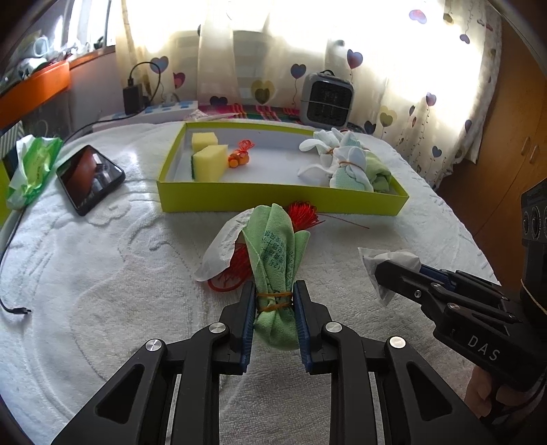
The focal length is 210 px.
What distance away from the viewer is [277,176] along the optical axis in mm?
240

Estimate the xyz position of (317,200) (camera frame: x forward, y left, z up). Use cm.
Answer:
(19.7, -4.3, 3.1)

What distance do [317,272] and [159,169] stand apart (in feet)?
0.706

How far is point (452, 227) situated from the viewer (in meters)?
0.265

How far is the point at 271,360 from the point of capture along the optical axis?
0.385ft

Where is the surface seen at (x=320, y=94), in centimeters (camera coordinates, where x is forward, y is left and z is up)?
(37.4, -10.3, 29.5)

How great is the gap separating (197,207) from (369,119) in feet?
1.954

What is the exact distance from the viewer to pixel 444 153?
60.4cm

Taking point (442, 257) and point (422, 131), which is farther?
point (422, 131)

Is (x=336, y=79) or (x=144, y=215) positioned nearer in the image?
(x=144, y=215)

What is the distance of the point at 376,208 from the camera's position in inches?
8.81

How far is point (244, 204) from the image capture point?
187 millimetres

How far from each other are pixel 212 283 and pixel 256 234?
0.052m

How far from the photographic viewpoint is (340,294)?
0.159 m

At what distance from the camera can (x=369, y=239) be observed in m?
0.206

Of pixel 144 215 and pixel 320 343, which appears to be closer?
pixel 320 343

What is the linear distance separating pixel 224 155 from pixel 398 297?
8.86 inches

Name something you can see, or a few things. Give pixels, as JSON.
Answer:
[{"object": "rubber band", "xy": [275, 307]}]
